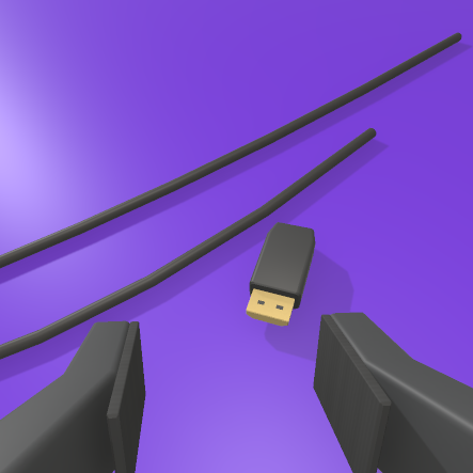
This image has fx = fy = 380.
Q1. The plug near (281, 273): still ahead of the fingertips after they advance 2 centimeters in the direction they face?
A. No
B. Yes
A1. B

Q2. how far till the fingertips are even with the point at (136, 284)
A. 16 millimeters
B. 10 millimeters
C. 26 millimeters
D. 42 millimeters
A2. D

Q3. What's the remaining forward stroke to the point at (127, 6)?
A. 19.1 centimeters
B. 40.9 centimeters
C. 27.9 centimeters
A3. C

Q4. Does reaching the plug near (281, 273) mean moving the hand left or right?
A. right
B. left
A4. A

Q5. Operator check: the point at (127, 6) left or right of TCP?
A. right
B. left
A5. B

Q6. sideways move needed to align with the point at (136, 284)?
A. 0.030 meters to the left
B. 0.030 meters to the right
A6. A

